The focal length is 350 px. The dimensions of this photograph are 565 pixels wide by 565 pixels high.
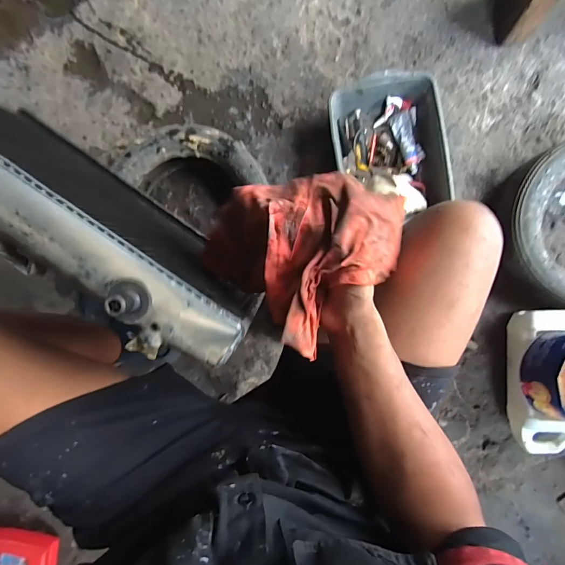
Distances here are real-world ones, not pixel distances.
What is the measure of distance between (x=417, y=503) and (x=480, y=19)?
1052mm

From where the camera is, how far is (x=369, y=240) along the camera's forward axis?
1.160ft

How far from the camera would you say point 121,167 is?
810mm

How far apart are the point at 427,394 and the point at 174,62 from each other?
0.940 m

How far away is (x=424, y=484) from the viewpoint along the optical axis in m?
0.314

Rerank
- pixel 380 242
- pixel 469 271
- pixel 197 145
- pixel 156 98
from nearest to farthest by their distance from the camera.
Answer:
pixel 380 242
pixel 469 271
pixel 197 145
pixel 156 98

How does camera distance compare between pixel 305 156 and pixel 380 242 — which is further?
pixel 305 156

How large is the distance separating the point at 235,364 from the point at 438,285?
583 millimetres

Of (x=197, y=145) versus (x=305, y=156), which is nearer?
(x=197, y=145)

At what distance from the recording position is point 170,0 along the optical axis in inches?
36.26

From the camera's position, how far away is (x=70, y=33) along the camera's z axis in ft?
3.043

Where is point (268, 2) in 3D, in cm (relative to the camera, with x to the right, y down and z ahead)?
(-3.2, -64.9, 90.8)

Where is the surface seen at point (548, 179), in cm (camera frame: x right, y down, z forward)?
(56.3, -21.0, 75.9)

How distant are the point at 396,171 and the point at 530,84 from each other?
373mm

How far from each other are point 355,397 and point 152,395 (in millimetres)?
276

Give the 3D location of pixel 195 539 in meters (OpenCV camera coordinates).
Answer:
(-0.068, 0.202, 0.251)

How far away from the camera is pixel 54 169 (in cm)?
60.0

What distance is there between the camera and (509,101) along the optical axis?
87.1 centimetres

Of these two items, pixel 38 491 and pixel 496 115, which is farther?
pixel 496 115

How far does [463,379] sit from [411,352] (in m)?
0.555

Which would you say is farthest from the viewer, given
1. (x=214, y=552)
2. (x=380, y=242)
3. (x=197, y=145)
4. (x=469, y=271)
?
(x=197, y=145)

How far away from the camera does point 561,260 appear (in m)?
0.844

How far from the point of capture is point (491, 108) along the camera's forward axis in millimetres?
869
